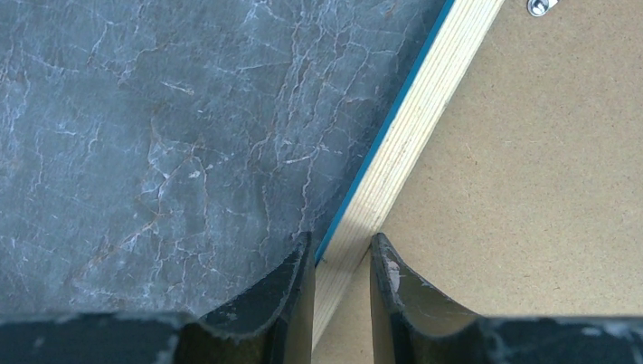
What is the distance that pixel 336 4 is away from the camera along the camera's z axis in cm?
14.3

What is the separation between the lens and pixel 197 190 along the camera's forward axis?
0.528 feet

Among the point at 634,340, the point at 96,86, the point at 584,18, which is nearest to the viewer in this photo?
the point at 634,340

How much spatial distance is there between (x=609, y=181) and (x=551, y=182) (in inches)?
0.88

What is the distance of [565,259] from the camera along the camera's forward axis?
14.8 cm

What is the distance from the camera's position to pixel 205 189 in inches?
6.32

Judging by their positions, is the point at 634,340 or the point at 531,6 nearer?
the point at 634,340

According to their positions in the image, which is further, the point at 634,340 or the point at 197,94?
the point at 197,94

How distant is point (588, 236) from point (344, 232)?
0.10 m

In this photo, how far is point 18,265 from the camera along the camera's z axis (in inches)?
6.78

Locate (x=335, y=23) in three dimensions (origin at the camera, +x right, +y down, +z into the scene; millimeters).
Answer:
(5, -58, 144)

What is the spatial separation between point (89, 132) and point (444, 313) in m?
0.15

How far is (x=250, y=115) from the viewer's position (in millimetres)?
153

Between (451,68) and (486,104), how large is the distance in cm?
2.2

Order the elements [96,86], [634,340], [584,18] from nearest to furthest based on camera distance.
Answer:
[634,340], [584,18], [96,86]

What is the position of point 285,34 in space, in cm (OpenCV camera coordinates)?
(-1.3, -5.4, 14.6)

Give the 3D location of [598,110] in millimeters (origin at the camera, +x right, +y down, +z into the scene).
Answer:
(101, -26, 136)

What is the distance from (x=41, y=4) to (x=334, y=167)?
121 millimetres

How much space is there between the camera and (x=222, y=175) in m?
0.16

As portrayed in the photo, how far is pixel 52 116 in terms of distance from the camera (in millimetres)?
157

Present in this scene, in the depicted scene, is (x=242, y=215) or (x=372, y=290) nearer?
(x=372, y=290)

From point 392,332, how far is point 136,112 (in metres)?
0.13

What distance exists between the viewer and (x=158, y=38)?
0.489 feet
